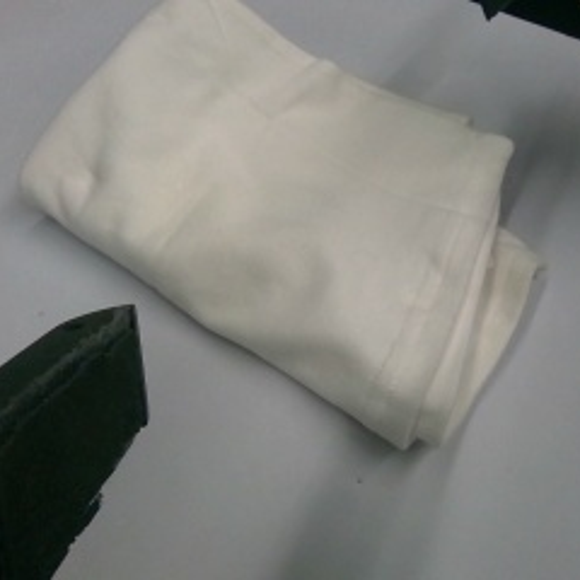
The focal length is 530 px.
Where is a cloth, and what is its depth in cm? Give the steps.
Pixel: (288, 230)
Edge pixels: (97, 70), (511, 329)
Size in pixels = √((511 - 97)² + (329 - 70)²) = 488 px
Real size ≈ 19.3 cm
Distance = focal length × real size / size in pixels = 530 × 19.3 / 488 = 21.0 cm
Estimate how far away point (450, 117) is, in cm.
25.2
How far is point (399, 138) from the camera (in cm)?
23.9
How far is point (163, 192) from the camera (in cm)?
19.8
